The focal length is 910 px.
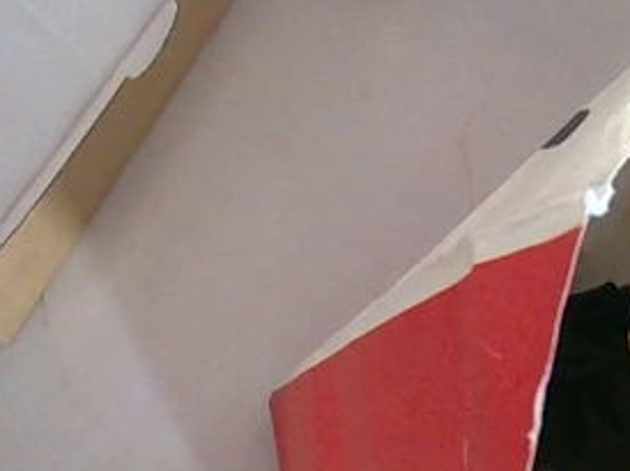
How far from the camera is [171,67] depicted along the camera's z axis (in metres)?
0.334

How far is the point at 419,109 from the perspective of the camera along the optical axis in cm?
35.6

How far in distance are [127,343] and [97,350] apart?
0.010 meters

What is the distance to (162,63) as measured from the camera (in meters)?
0.322

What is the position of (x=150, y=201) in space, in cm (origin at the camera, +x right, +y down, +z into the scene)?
(-5.8, -1.2, 34.4)

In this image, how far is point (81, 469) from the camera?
0.318 m

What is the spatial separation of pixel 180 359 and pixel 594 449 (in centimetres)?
16.6

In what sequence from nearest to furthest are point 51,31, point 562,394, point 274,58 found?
point 562,394
point 51,31
point 274,58

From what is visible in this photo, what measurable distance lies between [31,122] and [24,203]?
28 millimetres

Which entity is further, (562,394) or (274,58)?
(274,58)

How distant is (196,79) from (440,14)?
98mm

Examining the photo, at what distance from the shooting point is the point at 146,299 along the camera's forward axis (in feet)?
1.096

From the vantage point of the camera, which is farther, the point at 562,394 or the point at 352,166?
the point at 352,166

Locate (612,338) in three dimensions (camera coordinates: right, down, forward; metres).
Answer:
(0.074, 0.026, 0.218)

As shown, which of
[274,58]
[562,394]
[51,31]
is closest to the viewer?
[562,394]

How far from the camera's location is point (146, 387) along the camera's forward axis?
1.069 ft

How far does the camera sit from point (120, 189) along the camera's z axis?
0.344 m

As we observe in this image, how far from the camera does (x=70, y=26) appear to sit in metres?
0.329

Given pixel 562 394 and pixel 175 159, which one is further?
pixel 175 159

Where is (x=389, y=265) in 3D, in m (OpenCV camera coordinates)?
(0.028, 0.011, 0.338)

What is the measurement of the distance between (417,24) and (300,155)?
7.2cm

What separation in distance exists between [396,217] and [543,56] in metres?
0.091

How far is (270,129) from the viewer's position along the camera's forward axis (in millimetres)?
352
